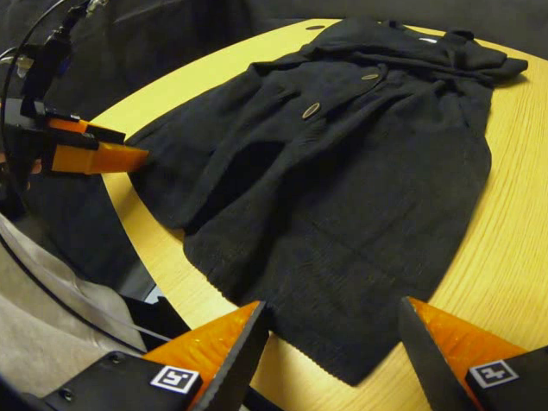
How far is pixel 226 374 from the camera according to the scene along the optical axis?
8.2cm

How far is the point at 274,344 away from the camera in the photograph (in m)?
0.15

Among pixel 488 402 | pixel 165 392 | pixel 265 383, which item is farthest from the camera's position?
pixel 265 383

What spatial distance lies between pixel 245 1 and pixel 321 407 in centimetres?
126.9

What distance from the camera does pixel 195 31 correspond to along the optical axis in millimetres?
948

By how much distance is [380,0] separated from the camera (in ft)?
1.79

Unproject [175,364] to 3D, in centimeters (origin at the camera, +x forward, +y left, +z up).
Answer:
(8.6, 4.0, -6.5)

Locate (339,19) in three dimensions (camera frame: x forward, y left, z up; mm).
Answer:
(677, -165, 644)

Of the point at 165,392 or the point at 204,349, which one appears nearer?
the point at 165,392

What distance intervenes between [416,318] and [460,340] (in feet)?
0.10

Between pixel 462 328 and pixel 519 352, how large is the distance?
0.03 metres

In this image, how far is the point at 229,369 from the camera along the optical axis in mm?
85

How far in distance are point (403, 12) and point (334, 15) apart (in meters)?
0.23

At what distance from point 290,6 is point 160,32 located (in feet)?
1.58

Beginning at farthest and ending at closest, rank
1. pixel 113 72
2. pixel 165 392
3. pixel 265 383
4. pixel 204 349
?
pixel 113 72 → pixel 265 383 → pixel 204 349 → pixel 165 392

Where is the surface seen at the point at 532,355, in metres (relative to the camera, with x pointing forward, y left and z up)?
(0.051, -0.082, -0.058)

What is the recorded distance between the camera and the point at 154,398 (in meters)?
0.06

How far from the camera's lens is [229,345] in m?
0.10

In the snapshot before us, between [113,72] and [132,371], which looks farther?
[113,72]

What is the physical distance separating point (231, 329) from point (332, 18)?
935 mm

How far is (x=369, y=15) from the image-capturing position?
605 mm

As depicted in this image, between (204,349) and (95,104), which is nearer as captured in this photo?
(204,349)

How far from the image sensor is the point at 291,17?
783mm
